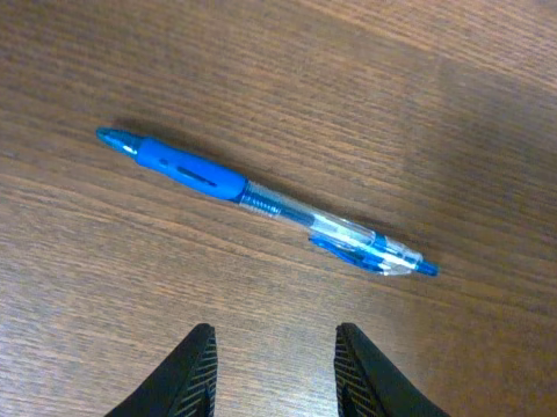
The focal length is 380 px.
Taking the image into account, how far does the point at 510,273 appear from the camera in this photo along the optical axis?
0.174 m

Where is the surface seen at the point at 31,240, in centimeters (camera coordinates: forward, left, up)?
(14.4, 9.4, -1.2)

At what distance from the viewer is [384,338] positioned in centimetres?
16.6

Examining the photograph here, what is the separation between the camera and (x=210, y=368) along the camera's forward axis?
8.7 cm

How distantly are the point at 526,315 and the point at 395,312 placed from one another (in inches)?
2.63

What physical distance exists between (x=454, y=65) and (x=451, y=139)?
0.107 ft

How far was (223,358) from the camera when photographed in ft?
0.514

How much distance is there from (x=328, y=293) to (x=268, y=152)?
0.065m

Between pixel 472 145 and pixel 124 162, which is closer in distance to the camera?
pixel 124 162

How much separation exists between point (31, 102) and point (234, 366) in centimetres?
13.1

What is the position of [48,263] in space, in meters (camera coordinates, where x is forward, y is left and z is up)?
(0.145, 0.089, -0.021)

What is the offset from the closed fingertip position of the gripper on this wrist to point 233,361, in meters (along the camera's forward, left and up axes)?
(0.062, 0.018, -0.030)

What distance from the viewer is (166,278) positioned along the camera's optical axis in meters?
0.152

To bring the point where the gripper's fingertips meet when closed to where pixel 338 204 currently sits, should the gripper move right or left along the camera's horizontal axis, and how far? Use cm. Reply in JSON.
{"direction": "right", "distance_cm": 2.6}

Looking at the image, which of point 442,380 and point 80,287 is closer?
point 80,287

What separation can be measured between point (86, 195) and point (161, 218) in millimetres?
30

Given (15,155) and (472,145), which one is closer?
(15,155)

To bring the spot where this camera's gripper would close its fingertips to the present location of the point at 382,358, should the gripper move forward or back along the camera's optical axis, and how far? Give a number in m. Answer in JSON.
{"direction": "back", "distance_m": 0.022}

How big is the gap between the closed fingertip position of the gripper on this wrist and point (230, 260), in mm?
64

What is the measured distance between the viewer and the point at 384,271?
15.8 cm

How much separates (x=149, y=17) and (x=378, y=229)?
127mm

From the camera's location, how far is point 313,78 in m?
0.156

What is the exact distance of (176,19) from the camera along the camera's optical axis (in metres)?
0.147

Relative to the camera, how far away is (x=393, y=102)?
16.2cm

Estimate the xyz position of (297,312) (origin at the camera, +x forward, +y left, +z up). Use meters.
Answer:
(0.160, -0.008, -0.044)
